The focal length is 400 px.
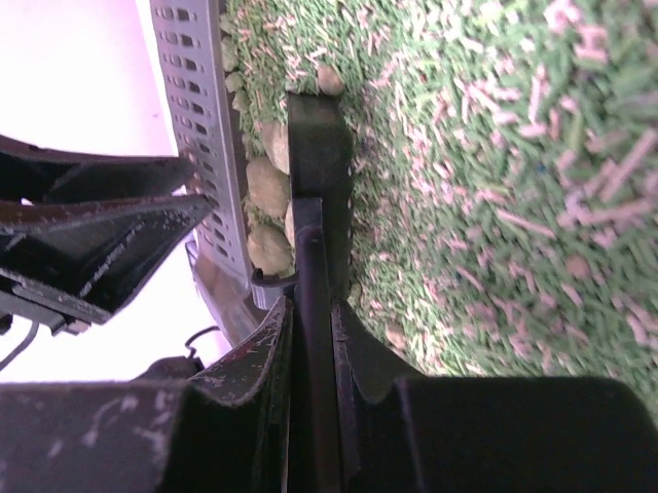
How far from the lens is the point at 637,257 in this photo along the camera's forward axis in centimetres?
7.8

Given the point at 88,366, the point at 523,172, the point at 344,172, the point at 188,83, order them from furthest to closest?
the point at 88,366, the point at 188,83, the point at 344,172, the point at 523,172

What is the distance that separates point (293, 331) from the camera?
12.5cm

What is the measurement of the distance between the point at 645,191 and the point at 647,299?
0.076 ft

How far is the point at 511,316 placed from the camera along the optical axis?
10.9 cm

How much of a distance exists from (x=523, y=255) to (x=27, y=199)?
9.67 inches

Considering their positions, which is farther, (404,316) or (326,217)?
(404,316)

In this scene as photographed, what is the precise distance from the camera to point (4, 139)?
0.203 m

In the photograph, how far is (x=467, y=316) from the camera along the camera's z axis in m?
0.130

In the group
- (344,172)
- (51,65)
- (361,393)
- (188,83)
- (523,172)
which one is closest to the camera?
(361,393)

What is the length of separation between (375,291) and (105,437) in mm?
173

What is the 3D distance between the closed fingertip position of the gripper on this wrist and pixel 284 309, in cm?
2.3

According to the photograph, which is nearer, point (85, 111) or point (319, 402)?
point (319, 402)

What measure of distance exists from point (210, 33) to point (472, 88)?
0.375ft

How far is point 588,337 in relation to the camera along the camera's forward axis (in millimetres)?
92

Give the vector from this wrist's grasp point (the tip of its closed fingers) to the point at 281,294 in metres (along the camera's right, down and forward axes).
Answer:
(-0.015, -0.003, 0.005)

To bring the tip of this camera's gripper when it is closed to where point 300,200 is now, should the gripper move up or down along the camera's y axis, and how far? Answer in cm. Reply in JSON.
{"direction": "up", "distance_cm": 4.0}

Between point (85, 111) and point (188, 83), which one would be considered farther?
point (85, 111)

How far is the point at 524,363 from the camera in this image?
11.4 cm

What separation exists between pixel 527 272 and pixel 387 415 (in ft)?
0.227

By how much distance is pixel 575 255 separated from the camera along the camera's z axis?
0.084m

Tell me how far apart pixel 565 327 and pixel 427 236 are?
50 mm

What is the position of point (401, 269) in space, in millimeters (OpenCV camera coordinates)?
(30, 8, 169)

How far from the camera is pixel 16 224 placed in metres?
0.167

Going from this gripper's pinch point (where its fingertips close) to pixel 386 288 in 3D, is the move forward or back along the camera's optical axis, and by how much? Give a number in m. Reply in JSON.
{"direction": "forward", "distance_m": 0.043}

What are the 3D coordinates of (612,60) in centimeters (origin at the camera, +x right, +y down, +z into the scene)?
(4.8, -3.2, 6.8)

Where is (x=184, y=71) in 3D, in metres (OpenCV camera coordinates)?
(-0.066, -0.082, 0.184)
